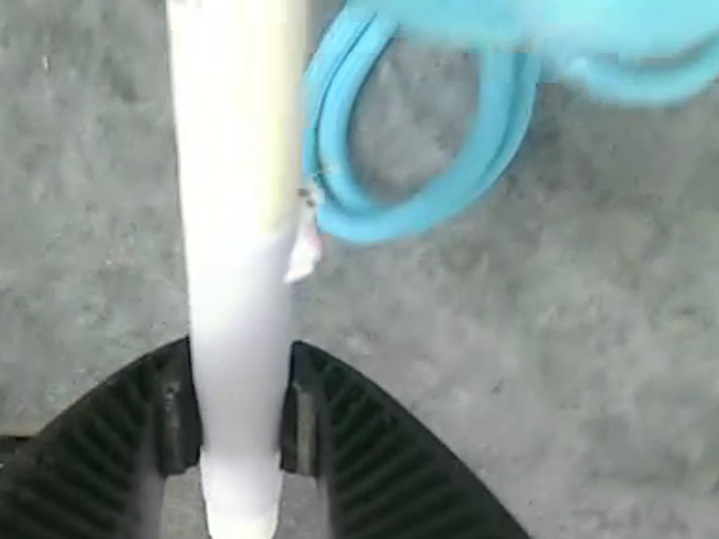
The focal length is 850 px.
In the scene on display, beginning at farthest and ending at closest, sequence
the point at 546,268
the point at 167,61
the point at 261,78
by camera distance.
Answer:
the point at 546,268
the point at 167,61
the point at 261,78

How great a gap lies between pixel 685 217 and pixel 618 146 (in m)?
0.025

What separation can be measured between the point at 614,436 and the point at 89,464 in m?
0.168

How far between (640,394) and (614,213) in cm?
5.6

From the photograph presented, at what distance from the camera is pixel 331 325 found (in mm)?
215

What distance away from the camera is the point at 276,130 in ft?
0.328

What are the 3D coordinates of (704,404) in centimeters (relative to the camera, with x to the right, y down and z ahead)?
(8.8, 3.4, 22.7)

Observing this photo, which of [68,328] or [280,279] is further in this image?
[68,328]

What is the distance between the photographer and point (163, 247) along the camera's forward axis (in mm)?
203

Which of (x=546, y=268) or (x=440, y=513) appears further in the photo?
(x=546, y=268)

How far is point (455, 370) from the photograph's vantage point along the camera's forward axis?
223 millimetres

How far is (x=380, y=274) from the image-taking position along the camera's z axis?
205mm

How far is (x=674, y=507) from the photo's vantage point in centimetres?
24.9

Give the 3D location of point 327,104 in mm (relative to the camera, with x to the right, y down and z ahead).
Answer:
(-7, -35, 177)

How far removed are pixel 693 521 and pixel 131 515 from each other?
20.3 cm

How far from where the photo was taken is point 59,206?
0.197 metres

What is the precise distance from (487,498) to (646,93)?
10.8 cm

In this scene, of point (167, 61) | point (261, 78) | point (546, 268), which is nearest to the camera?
point (261, 78)

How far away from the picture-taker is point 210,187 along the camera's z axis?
103 millimetres

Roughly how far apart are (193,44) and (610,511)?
0.205 metres

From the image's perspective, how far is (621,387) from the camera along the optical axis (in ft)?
0.735

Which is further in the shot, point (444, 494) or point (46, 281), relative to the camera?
point (46, 281)

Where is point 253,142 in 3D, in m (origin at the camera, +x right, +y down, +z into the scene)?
(-0.012, -0.015, 0.099)
